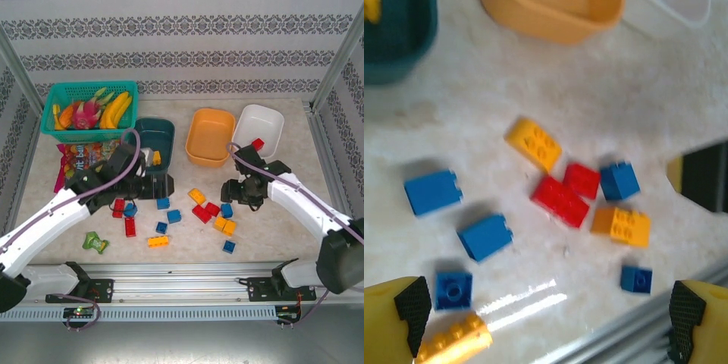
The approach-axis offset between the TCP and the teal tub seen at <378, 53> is 0.228 m.
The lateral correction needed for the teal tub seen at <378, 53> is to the left.
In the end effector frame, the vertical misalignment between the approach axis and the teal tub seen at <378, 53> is 0.061 m up.
